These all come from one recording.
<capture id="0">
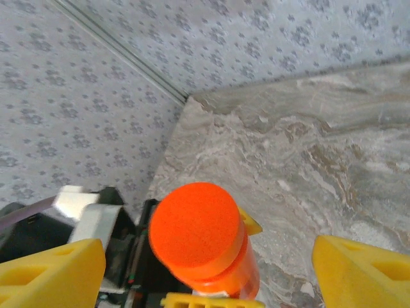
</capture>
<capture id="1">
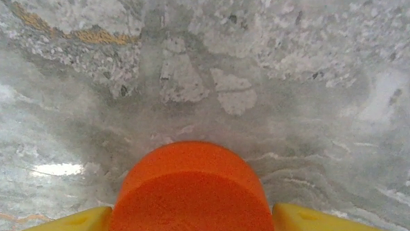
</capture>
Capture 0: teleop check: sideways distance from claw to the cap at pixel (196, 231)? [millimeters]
Looks like 6 mm left.

